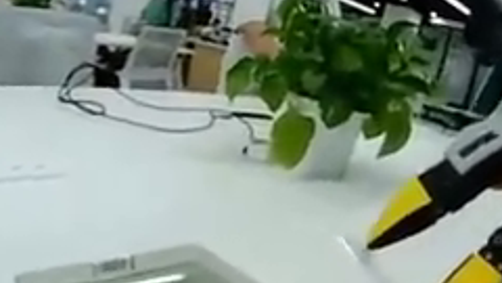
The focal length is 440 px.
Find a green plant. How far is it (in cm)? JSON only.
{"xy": [356, 66], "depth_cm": 66.3}
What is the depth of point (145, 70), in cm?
277.8
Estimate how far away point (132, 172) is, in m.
0.568
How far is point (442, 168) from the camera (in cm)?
25.4
